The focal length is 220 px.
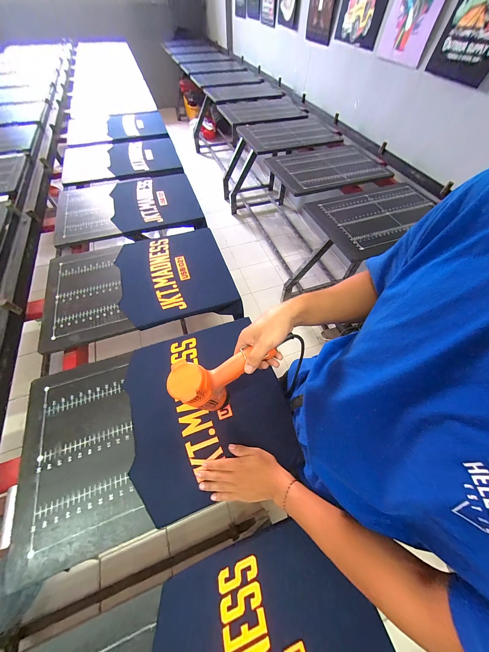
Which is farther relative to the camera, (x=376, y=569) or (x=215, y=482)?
(x=215, y=482)

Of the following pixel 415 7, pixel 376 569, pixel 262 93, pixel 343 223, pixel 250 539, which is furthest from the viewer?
pixel 262 93

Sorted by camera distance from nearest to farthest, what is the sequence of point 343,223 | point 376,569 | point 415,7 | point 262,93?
point 376,569
point 343,223
point 415,7
point 262,93

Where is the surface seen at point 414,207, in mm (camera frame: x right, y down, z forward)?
(810, -566, 1034)

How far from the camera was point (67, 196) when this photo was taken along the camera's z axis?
106.2 centimetres

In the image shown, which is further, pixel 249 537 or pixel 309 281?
pixel 309 281

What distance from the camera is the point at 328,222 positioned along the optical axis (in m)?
0.967

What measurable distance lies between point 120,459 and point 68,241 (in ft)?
2.893

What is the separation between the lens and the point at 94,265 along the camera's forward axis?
0.793m

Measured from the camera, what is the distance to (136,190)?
1.087 m

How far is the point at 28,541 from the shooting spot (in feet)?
1.337

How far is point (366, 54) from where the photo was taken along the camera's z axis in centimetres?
129.8

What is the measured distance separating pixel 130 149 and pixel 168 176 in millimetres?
546

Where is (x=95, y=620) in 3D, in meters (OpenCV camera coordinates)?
(-0.251, 0.495, 0.366)

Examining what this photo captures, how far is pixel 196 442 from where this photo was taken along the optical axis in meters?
0.501

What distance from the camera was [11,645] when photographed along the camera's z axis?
2.814 ft

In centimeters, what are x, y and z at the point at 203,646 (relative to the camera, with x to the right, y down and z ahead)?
(-6.9, 53.2, 36.2)

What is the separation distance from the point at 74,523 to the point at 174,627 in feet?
0.825

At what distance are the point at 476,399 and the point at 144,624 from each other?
58.9 centimetres

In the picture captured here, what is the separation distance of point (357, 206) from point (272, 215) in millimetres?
1711

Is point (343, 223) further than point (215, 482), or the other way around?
point (343, 223)

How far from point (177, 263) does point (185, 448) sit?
61.2cm

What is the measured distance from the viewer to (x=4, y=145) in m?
1.703
